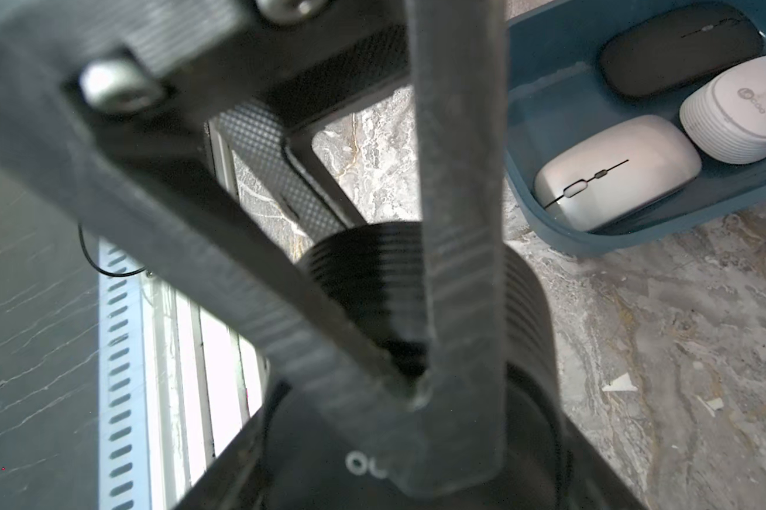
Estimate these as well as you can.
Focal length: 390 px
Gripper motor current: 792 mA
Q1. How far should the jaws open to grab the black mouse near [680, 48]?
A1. roughly 57 millimeters

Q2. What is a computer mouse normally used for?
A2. It is used to move the pointer and click on things on a computer.

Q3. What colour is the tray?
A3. The tray is dark blue.

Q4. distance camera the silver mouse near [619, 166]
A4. roughly 264 millimeters

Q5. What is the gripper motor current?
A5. 792 mA

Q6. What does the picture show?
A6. A dark gripper is seen up close above a marbled surface, beside a blue tray holding two computer mice and a round white object.

